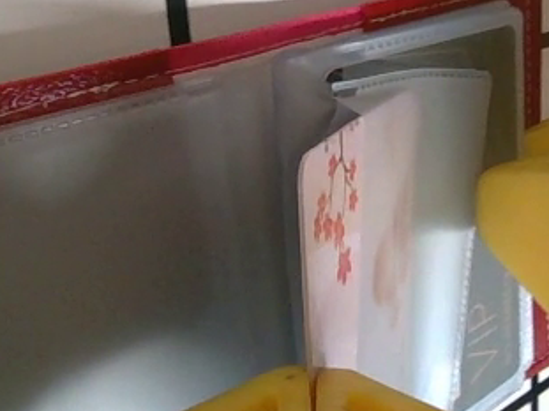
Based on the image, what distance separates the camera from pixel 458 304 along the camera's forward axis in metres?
0.147

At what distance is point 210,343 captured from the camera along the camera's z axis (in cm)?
12.2

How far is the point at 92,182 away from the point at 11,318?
22 mm

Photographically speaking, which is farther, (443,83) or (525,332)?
(525,332)

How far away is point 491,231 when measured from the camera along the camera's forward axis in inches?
5.54

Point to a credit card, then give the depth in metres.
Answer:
(382, 237), 0.117 metres

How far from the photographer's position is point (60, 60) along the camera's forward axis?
10.2 cm

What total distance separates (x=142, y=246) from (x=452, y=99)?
6.4 centimetres

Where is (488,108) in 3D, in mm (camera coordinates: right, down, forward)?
(44, -20, 141)

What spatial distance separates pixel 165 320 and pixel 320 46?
0.053 m

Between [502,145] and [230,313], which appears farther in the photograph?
[502,145]

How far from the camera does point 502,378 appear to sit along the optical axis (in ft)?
0.562

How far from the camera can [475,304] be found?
0.154 m

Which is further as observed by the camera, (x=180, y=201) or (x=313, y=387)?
(x=180, y=201)

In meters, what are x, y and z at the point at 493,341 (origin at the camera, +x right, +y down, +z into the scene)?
(0.051, 0.032, 0.164)

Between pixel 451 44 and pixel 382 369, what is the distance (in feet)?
0.208

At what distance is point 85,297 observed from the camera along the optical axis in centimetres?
10.7

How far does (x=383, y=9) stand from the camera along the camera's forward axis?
133 mm
